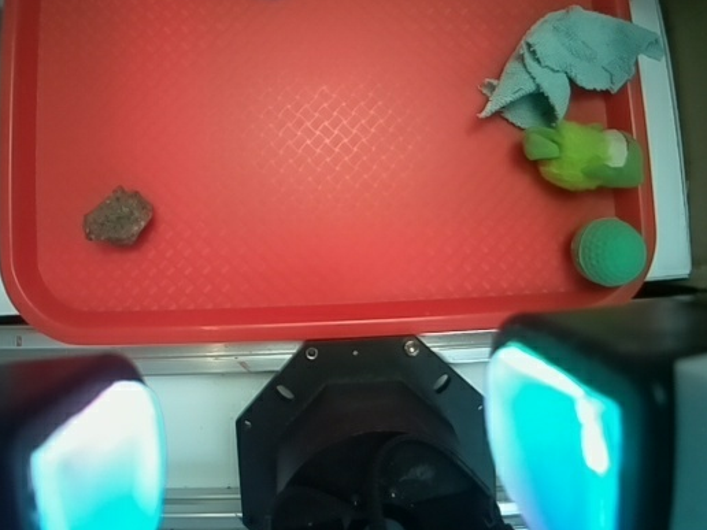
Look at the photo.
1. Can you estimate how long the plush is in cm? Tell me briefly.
Around 6.9 cm, longest side.
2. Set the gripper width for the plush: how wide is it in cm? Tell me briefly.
That'd be about 3.9 cm.
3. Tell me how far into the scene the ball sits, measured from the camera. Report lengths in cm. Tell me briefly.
Somewhere near 25.4 cm.
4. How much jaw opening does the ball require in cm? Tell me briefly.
Probably around 4.0 cm.
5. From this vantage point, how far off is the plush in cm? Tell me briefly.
Around 25.7 cm.
